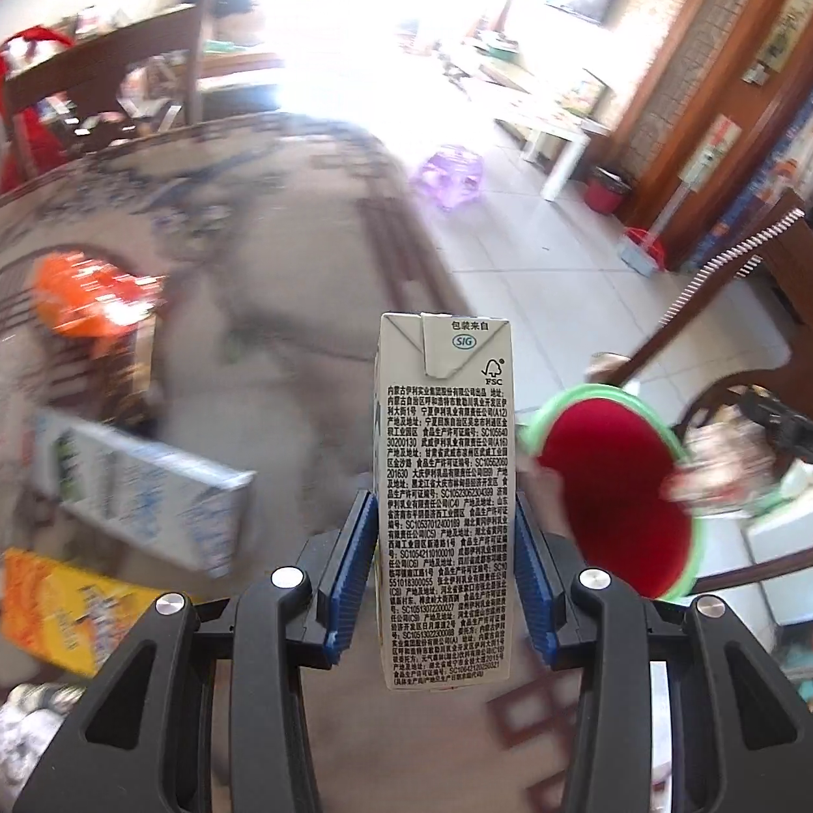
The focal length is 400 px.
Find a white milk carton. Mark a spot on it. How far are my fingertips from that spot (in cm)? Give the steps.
Where the fingertips would meet: at (441, 509), depth ≈ 13.1 cm
White milk carton: at (443, 426), depth ≈ 10.5 cm
Forward = object depth − fingertip depth = 10.5 − 13.1 = -2.6 cm
Right of the fingertips ≈ 0.1 cm
Down from the fingertips ≈ -2.9 cm
Distance = √(forward² + right² + down²) = √((-2.6)² + 0.1² + (-2.9)²) = 3.9 cm
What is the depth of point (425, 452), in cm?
10.3
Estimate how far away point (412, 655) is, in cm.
9.6
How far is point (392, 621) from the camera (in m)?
0.10
